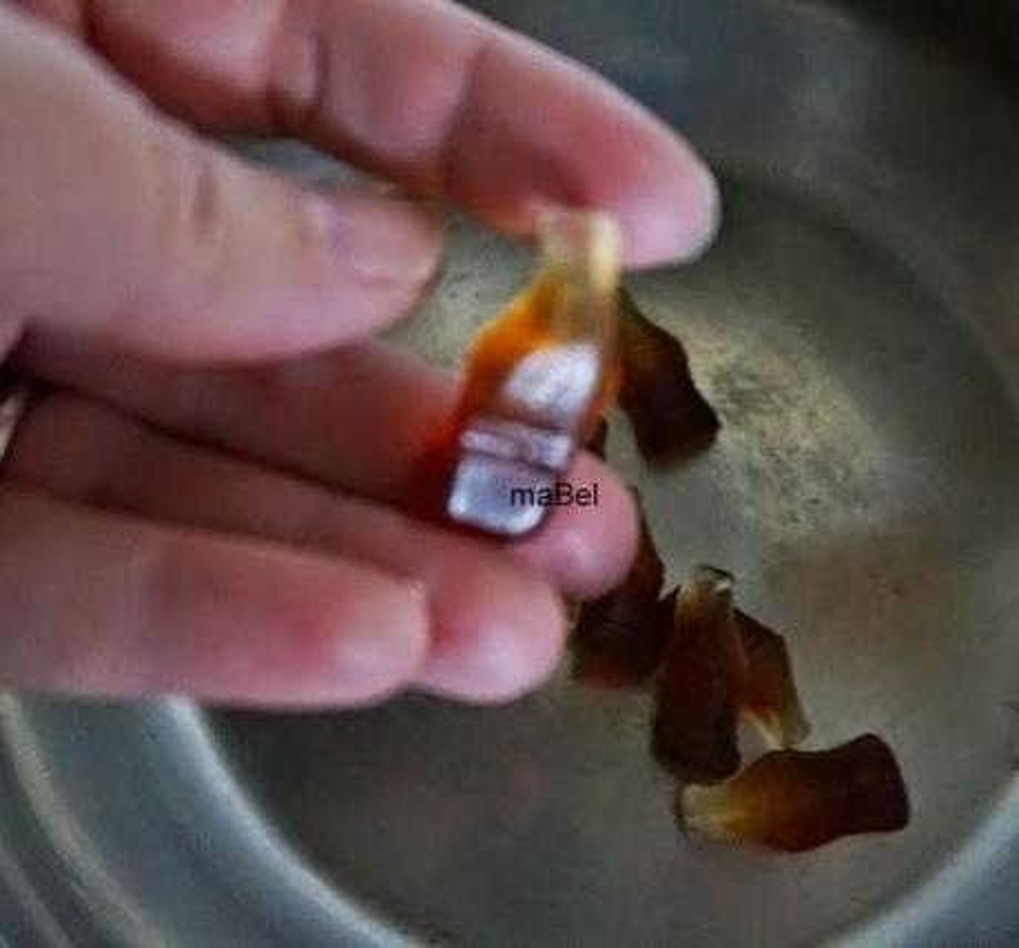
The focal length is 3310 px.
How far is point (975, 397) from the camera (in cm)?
47.9
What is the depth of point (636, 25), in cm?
50.8
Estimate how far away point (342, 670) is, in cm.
34.6
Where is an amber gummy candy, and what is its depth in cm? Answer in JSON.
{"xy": [530, 386], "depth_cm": 36.7}
